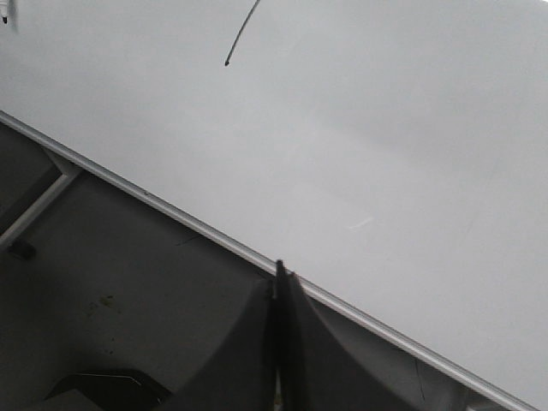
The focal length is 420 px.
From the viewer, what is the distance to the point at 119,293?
1.221m

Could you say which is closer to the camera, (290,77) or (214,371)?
(214,371)

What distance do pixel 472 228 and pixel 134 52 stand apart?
0.395m

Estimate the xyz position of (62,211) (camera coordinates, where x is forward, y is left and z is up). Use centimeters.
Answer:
(135.4, 66.4, -4.9)

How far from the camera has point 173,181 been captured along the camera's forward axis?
52.6cm

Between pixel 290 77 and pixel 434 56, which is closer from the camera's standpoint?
pixel 434 56

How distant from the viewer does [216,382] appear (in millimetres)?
68

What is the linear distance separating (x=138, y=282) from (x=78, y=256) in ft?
0.692

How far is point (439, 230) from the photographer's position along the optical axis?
15.63 inches

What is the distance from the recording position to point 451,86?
0.346 meters

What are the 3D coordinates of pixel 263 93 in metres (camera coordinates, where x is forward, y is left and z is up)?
(0.426, 0.008, 0.103)

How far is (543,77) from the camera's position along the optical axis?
31.5cm

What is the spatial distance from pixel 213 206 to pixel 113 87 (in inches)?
7.33

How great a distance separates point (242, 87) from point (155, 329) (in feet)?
3.033

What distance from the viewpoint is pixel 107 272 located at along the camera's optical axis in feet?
4.109

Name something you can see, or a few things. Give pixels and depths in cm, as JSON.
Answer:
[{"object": "pale frame bar", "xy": [38, 211], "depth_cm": 129.6}, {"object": "edge strip", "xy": [214, 233], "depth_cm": 52.5}]

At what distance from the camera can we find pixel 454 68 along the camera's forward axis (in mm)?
340

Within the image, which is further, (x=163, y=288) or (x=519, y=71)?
(x=163, y=288)
